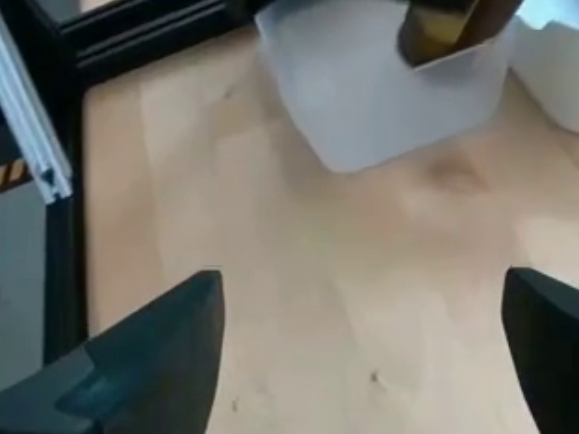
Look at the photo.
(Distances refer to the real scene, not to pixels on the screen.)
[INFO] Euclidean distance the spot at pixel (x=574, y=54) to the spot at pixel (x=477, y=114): 70 mm.
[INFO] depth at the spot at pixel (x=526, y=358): 97 mm.
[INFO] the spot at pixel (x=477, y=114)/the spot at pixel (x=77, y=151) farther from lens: The spot at pixel (x=77, y=151).
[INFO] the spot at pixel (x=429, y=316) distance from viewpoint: 293 mm.
